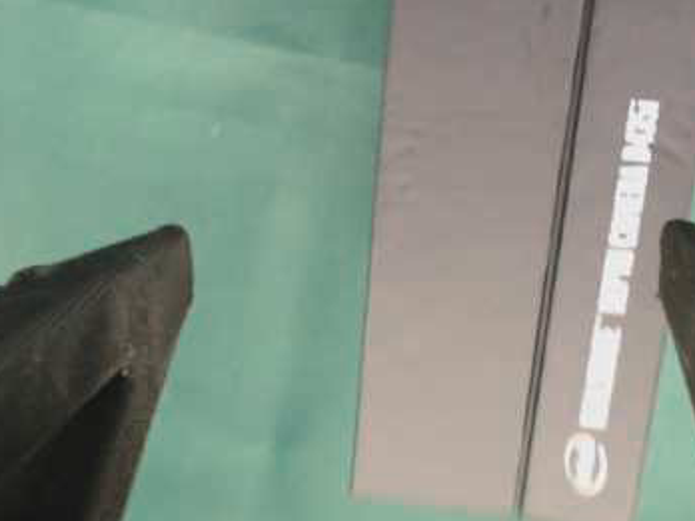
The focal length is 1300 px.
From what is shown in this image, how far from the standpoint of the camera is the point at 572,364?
0.225 m

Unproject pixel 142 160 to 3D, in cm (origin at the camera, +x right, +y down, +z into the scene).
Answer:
(-4.9, -2.4, 31.5)

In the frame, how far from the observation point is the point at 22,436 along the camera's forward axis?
11.3 centimetres

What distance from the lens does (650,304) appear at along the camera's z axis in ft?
0.718

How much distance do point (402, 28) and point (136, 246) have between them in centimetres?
7.7

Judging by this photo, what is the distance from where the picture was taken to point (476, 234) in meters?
0.218

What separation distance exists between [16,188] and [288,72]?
0.246 ft

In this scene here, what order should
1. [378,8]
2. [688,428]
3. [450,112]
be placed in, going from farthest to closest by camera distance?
[688,428]
[378,8]
[450,112]

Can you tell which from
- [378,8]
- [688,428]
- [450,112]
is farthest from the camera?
[688,428]

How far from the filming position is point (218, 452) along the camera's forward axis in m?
0.348

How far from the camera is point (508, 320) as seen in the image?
0.734ft

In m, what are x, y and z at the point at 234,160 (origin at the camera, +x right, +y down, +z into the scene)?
(-0.027, -0.024, 0.312)

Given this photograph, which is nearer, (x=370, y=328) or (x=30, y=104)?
(x=370, y=328)

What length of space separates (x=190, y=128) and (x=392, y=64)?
0.110 metres

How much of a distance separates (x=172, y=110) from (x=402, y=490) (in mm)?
115

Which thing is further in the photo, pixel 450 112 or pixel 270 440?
pixel 270 440

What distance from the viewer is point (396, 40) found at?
20.7 centimetres

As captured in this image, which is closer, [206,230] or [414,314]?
[414,314]

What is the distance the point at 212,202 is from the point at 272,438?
6.7cm

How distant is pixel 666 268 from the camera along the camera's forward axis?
0.159 metres

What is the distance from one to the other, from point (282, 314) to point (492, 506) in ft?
0.340

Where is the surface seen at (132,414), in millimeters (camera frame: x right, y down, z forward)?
(-23, 17, 143)

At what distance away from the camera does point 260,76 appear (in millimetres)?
302
